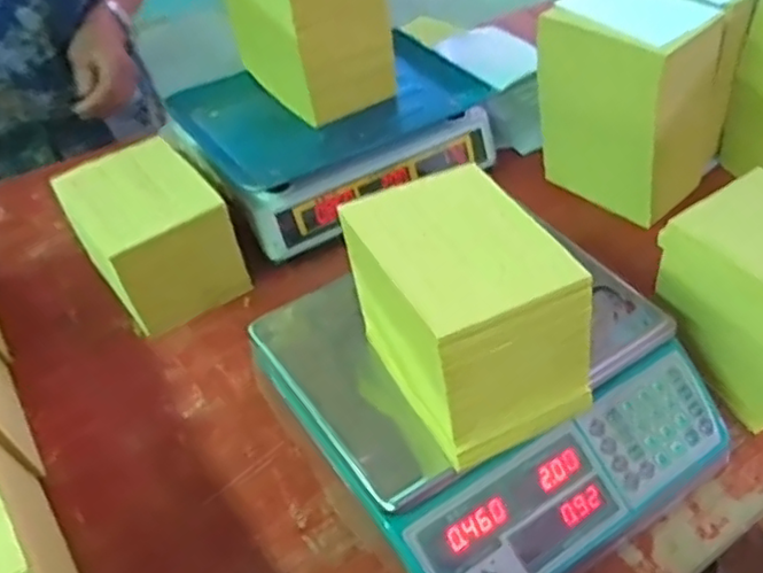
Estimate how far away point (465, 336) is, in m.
0.467
